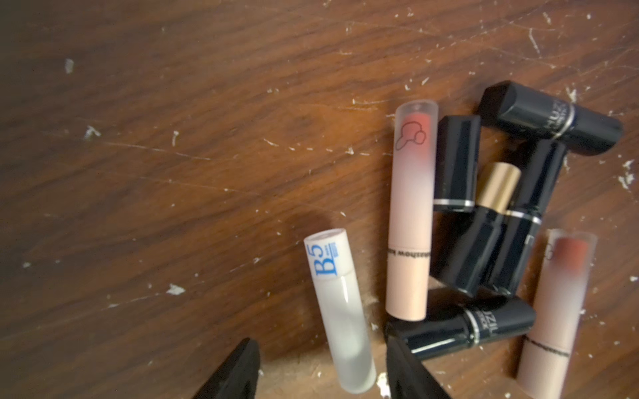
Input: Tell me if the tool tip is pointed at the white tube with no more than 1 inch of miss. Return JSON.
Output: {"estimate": true}
